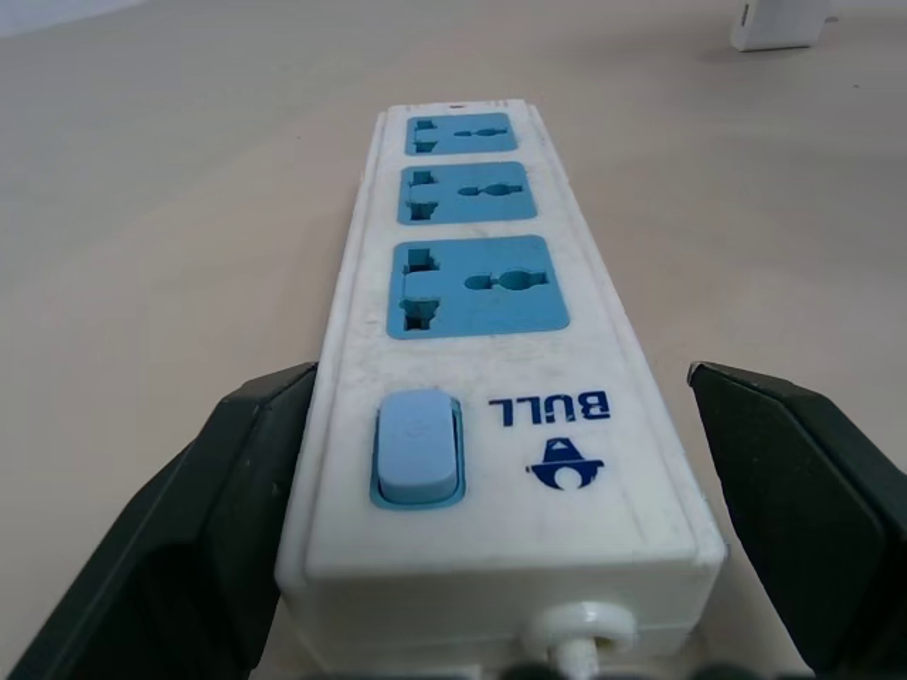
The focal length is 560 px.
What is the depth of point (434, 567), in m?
0.067
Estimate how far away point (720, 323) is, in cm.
15.7
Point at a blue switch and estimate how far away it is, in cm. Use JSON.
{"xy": [417, 466], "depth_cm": 7.2}
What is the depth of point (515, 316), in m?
0.100
